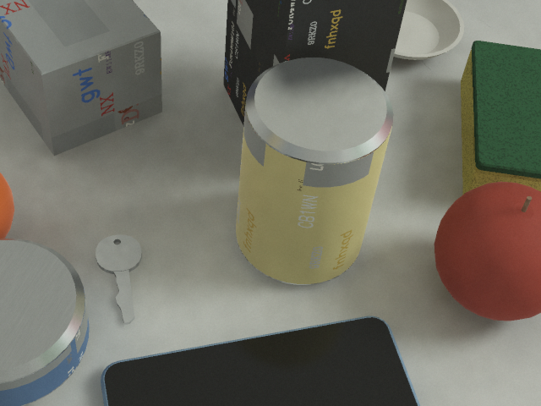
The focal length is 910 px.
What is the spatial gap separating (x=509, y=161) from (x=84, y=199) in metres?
0.252

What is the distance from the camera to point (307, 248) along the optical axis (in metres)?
0.479

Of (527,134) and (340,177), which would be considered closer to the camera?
(340,177)

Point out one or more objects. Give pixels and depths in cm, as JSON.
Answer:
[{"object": "key", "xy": [121, 267], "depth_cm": 50.5}, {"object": "can", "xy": [309, 167], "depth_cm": 43.1}, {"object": "sponge", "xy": [529, 123], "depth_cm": 55.5}, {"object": "box", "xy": [72, 63], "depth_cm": 51.3}]

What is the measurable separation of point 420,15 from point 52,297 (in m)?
0.359

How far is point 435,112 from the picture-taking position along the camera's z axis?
60.9cm

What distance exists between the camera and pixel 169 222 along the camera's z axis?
0.532 metres

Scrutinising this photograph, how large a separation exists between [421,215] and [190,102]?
168 millimetres

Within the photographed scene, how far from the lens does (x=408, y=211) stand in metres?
0.551

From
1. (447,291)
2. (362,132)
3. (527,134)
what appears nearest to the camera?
(362,132)

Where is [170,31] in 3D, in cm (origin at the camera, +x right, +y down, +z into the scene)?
(-7.1, -12.1, 64.0)

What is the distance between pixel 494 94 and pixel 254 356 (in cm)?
23.3

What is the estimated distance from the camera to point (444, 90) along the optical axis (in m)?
0.623

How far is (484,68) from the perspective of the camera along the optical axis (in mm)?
584

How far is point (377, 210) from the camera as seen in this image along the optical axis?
550mm

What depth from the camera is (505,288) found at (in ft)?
1.510

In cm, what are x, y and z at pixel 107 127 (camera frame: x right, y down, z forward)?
(-10.2, -4.7, 56.7)
